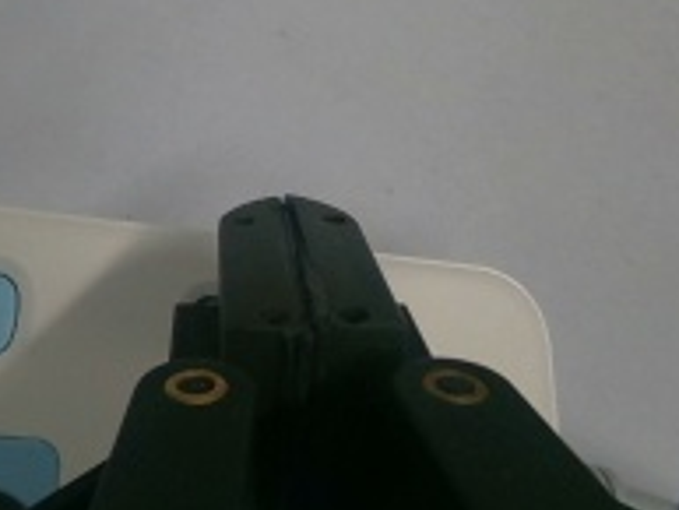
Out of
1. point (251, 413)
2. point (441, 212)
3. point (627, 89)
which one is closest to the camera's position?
point (251, 413)

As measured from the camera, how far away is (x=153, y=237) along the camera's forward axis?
0.368 feet

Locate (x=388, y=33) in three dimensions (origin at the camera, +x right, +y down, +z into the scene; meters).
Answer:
(0.010, -0.050, 0.172)

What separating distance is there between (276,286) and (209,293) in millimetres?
19

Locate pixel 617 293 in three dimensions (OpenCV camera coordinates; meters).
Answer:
(0.058, 0.008, 0.175)

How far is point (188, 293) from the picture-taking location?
0.108m

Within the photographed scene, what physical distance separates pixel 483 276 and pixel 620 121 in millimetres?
79

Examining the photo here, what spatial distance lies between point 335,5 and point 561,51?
0.056m

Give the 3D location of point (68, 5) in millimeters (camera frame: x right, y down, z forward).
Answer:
(-55, -51, 146)

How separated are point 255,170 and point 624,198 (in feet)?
0.281

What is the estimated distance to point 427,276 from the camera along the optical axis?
0.127 meters

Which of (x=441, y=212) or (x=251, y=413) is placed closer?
(x=251, y=413)

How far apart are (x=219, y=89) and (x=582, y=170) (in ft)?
0.274

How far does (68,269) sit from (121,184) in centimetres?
3.8

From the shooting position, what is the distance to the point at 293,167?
0.509ft

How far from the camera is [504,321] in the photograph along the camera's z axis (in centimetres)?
12.9

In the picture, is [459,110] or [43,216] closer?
[43,216]

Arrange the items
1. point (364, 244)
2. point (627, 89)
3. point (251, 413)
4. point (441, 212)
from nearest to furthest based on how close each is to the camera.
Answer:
point (251, 413) → point (364, 244) → point (441, 212) → point (627, 89)

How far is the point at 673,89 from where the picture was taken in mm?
197

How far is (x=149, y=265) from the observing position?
0.111 m

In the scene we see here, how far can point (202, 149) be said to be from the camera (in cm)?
14.9

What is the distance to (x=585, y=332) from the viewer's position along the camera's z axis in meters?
0.170

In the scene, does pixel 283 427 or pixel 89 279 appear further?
pixel 89 279
